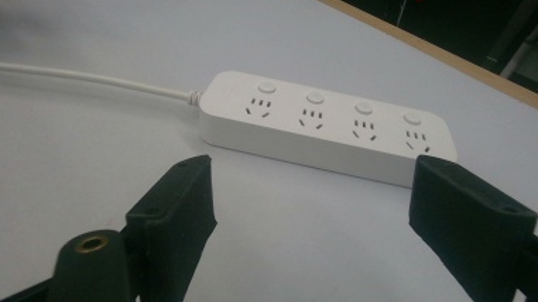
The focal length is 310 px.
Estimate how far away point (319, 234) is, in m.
0.20
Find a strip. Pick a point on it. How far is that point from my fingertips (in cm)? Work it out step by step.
Where the fingertips would meet: at (301, 178), depth ≈ 11.2 cm
Strip: at (325, 124), depth ≈ 23.1 cm
Ahead = object depth - fingertip depth = 23.1 - 11.2 = 11.9 cm
Right of the fingertips ≈ 2.7 cm
Down from the fingertips ≈ -3.2 cm
Total distance = sqrt(ahead^2 + right^2 + down^2) = sqrt(11.9^2 + 2.7^2 + (-3.2)^2) = 12.6 cm
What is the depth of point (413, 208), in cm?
10.0
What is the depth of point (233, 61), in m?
0.34
